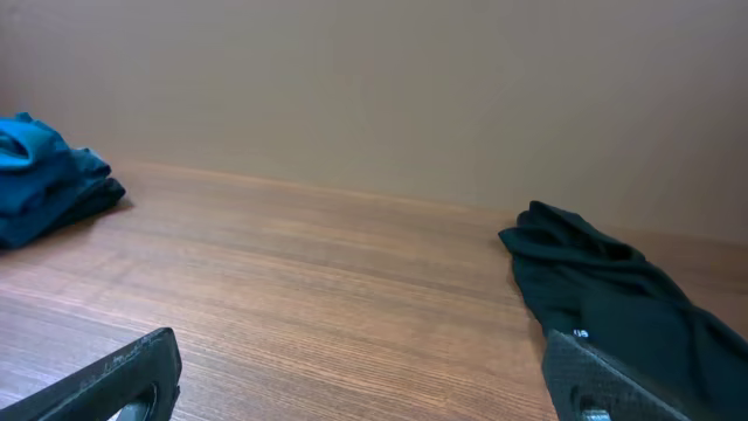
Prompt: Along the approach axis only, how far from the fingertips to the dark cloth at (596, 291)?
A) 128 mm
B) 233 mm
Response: B

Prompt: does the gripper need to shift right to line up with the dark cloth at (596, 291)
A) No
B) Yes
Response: B

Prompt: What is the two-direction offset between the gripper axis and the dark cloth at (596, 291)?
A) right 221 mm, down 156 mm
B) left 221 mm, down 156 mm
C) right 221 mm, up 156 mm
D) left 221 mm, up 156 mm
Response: A

